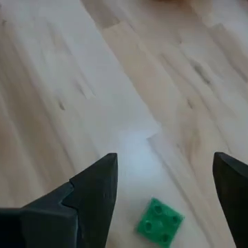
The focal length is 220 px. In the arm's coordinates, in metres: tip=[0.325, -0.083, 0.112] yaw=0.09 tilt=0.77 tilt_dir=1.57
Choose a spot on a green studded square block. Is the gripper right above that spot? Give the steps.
Green studded square block: at (160, 222)
Spot straight below the gripper: (144, 191)
Gap right in the image ≈ 0.013 m
Gap up in the image ≈ -0.027 m
Image right, in the arm's axes = (cos(yaw), sin(yaw)) = (cos(0.09), sin(0.09)) = (0.996, 0.090)
Image up, in the arm's axes = (-sin(yaw), cos(yaw)) = (-0.090, 0.996)
Move = gap right × image right + gap up × image up = 0.013 × (0.996, 0.090) + (-0.027) × (-0.090, 0.996) = (0.015, -0.026) m
New position = tip + move = (0.325, -0.083) + (0.015, -0.026) = (0.340, -0.109) m
Distance to move = √(0.015² + (-0.026)²) = 0.030 m
Lined up (within 0.02 m)? 0.030 ≥ 0.02, so no
